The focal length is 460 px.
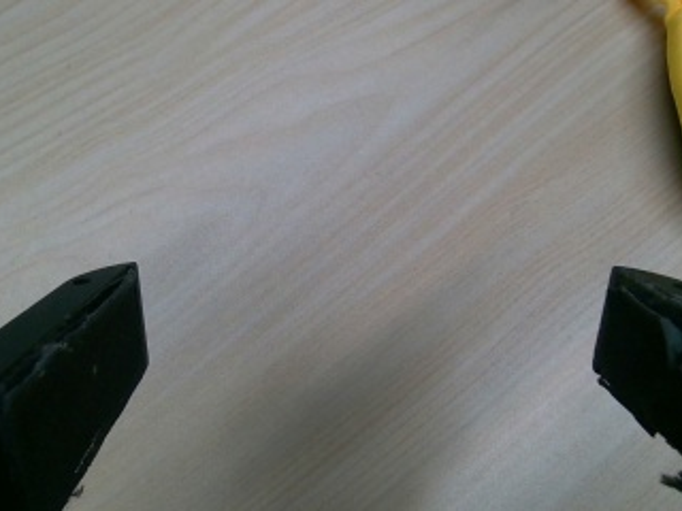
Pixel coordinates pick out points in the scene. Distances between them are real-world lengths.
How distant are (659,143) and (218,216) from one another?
156 millimetres

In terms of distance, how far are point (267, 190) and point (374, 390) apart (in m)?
0.073

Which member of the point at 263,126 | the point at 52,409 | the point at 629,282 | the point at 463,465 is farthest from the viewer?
the point at 263,126

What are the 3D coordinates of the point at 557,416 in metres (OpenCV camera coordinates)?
(0.064, 0.048, 0.138)

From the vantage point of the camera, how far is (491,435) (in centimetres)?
13.6

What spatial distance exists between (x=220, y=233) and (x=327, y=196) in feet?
0.121

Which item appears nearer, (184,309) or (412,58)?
(184,309)

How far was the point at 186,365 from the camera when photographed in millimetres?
137

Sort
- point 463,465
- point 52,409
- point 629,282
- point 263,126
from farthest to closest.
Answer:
point 263,126 > point 463,465 > point 629,282 > point 52,409

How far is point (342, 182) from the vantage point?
0.156 m

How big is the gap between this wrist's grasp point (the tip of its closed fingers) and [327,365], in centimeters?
3.8

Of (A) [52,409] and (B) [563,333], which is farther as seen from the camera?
(B) [563,333]

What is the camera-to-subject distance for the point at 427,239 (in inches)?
5.97

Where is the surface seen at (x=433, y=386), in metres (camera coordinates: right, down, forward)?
(0.028, 0.039, 0.139)

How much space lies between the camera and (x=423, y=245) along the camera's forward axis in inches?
5.94

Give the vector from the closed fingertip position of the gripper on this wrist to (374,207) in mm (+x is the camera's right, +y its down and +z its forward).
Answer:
(4, -23, 40)

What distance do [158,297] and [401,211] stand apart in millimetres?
82

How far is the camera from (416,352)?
142mm

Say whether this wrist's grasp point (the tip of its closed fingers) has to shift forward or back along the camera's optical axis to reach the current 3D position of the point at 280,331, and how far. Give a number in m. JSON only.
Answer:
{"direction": "forward", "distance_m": 0.028}

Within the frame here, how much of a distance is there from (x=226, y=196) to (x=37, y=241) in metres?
0.062

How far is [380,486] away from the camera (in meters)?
0.131

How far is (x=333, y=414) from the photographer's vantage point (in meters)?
0.136

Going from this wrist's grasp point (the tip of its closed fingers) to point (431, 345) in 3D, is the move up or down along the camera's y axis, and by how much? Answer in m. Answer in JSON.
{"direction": "down", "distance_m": 0.020}

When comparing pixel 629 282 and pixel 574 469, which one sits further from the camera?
pixel 574 469

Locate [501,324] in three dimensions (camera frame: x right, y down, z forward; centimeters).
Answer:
(5.0, 2.2, 14.5)

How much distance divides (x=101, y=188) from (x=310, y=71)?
83 mm

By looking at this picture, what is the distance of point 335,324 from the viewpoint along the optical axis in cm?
14.3
